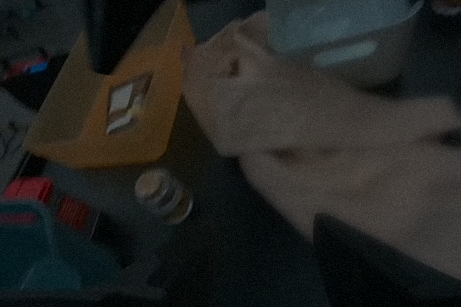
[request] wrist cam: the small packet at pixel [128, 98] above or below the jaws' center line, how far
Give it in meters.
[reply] up by 0.004
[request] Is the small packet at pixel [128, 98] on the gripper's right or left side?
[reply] left
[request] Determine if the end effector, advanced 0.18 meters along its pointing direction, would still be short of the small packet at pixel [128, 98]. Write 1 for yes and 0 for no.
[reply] 1
